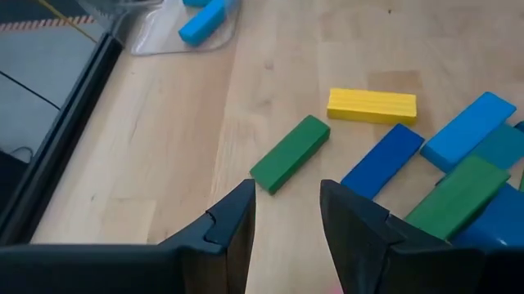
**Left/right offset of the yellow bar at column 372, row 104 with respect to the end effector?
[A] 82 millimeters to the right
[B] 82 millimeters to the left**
A

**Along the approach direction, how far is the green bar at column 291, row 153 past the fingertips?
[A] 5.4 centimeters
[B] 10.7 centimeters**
B

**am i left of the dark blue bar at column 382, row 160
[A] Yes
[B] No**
A

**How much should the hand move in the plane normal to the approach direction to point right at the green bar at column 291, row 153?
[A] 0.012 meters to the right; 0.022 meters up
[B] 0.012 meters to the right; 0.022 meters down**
B

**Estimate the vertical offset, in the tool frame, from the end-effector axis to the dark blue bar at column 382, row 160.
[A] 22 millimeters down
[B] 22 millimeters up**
A

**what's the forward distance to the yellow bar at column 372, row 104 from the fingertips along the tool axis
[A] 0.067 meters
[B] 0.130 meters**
B

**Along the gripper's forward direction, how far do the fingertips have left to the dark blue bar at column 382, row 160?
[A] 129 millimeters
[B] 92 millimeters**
B

